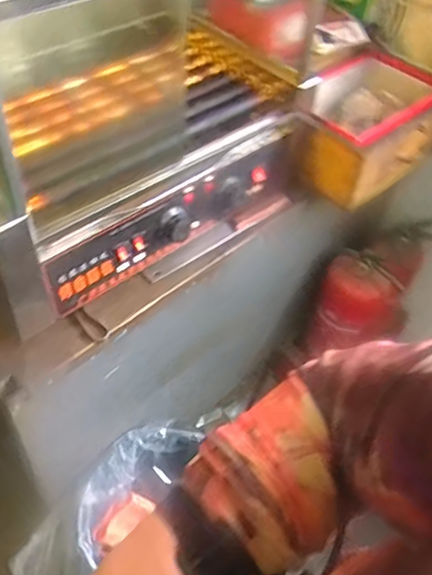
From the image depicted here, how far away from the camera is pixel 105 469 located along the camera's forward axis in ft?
3.306

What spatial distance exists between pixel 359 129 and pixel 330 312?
1.343ft

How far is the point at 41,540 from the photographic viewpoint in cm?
101.5

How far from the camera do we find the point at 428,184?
1275 mm

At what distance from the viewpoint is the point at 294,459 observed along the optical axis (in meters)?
0.331

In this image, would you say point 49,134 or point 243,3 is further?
point 243,3

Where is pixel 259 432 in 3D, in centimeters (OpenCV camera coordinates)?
(2.6, 8.7, 34.2)

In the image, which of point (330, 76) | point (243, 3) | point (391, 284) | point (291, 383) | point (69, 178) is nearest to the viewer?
point (291, 383)

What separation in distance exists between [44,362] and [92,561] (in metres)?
0.379

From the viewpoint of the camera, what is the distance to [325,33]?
3.333 ft

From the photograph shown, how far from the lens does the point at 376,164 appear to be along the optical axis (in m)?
0.945

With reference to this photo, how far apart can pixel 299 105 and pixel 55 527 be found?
2.810ft

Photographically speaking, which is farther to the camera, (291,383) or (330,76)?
(330,76)

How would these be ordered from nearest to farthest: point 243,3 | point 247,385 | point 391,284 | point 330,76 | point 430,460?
point 430,460 → point 243,3 → point 330,76 → point 391,284 → point 247,385

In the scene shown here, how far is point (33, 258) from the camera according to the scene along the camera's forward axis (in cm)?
67.6

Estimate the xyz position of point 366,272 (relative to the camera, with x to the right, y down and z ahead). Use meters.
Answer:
(0.328, -0.034, 1.229)

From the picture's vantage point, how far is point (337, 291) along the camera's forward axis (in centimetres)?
126.0

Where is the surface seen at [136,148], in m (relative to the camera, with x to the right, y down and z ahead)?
(-0.109, -0.191, 0.771)

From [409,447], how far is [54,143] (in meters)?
0.660

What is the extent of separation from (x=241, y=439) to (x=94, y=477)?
0.737 meters

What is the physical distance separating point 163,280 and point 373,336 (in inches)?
23.92

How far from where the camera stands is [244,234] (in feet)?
3.171

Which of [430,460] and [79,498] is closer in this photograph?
[430,460]
